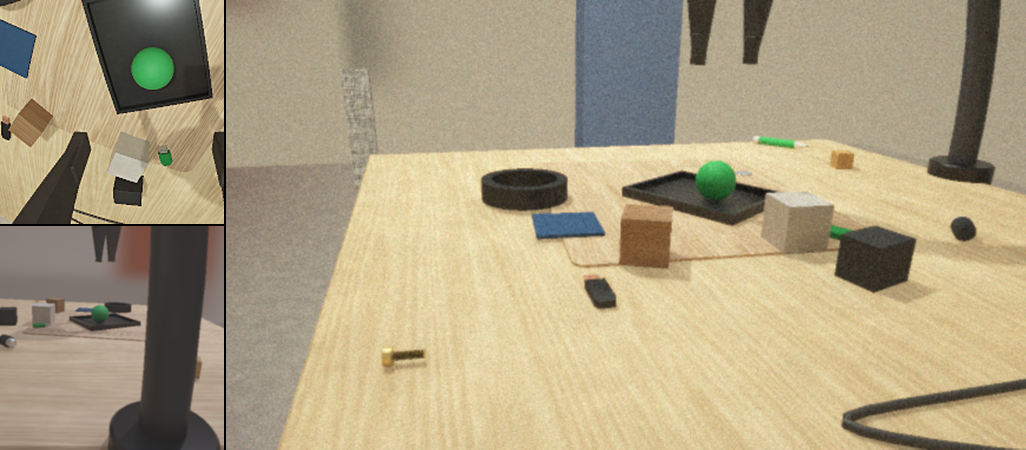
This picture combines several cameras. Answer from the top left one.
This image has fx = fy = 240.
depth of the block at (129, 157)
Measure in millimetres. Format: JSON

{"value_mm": 316}

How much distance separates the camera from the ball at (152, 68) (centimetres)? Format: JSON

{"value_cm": 23.7}

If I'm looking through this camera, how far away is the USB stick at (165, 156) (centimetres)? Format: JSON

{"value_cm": 35.1}

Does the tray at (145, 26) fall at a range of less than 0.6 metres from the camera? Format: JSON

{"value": true}

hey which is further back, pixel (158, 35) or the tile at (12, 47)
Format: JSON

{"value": "tile at (12, 47)"}

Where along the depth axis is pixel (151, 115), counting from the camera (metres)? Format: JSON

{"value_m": 0.327}

